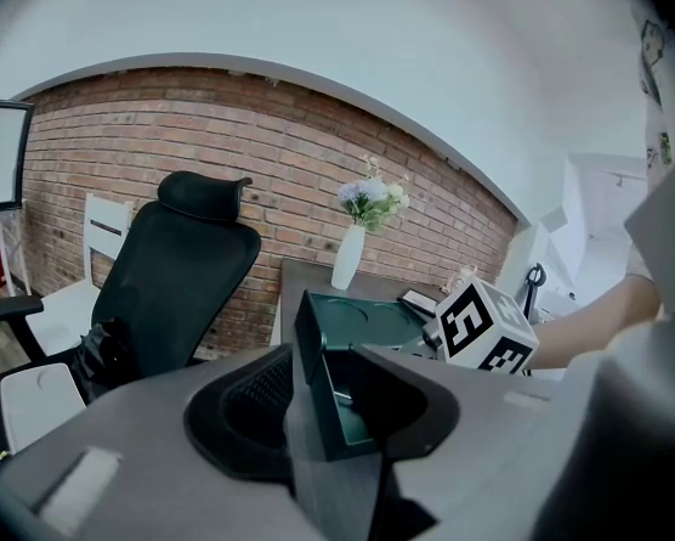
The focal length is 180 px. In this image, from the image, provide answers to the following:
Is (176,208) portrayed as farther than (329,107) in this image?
No

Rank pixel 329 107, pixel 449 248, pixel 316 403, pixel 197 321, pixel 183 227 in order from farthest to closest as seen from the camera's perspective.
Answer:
pixel 449 248
pixel 329 107
pixel 183 227
pixel 197 321
pixel 316 403

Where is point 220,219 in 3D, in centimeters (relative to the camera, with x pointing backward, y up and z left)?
(-42.0, 13.4, 31.0)

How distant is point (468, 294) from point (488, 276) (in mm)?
1533

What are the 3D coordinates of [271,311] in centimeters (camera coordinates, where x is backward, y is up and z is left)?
(-78.8, -18.9, 29.6)

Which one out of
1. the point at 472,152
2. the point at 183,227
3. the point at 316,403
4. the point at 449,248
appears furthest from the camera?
the point at 449,248

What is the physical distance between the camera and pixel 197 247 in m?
0.398

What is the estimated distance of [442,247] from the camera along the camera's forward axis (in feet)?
3.171

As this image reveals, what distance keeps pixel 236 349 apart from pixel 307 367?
0.778 m

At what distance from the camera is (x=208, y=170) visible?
1.690 ft

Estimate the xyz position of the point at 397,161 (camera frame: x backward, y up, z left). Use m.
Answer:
(-0.716, 0.475, -0.271)

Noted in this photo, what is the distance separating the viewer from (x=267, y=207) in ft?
2.074

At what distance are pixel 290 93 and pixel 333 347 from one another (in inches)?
32.11

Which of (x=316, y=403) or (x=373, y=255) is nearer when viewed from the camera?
(x=316, y=403)

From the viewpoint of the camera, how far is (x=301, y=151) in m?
0.594

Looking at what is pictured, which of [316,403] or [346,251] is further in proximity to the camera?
[346,251]

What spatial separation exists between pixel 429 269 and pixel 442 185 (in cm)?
45.3

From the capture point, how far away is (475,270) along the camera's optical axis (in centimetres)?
92.1

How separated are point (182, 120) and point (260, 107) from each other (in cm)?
30.0

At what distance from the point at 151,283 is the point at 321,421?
1.688ft

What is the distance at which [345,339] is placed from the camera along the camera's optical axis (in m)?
0.246

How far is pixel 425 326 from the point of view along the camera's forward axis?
0.193m

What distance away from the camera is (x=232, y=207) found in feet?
1.300
